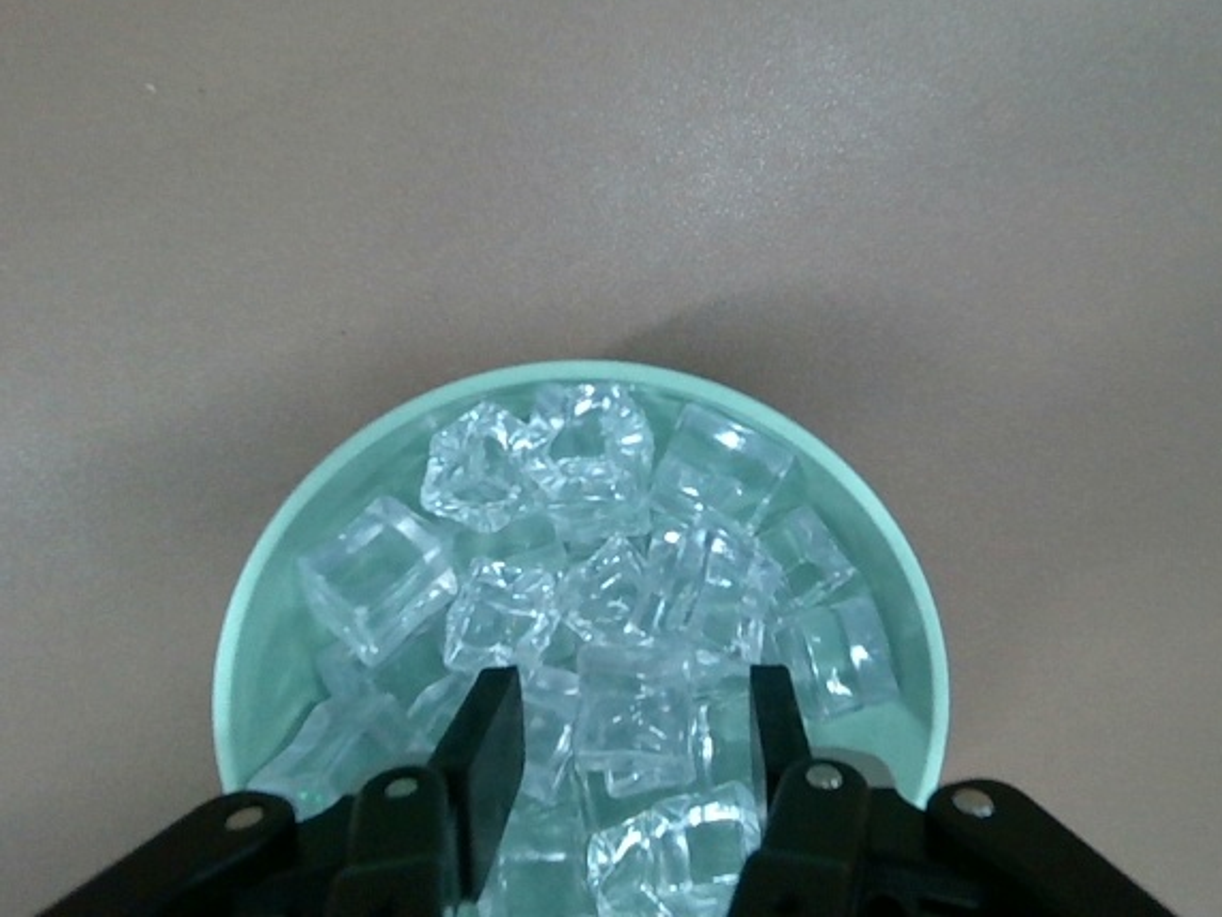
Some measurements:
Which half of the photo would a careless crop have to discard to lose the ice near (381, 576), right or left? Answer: left
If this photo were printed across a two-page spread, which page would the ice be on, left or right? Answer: left
